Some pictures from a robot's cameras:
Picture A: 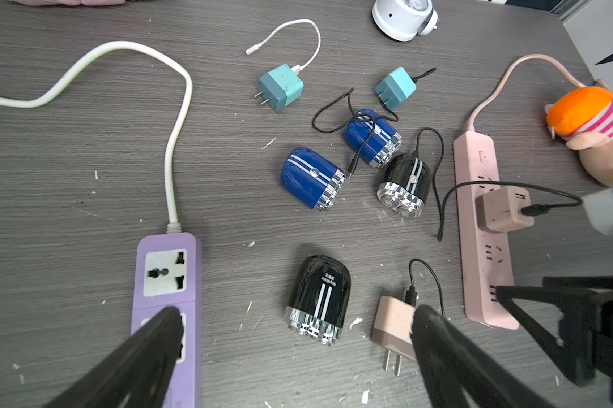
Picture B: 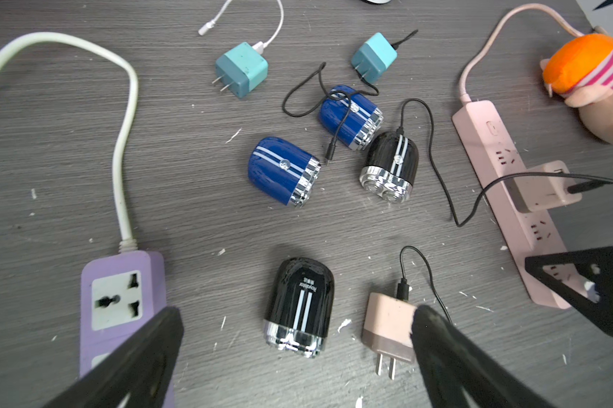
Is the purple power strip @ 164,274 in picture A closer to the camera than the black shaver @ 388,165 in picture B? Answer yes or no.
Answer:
yes
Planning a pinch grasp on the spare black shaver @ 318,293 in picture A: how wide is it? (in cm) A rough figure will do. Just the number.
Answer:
5
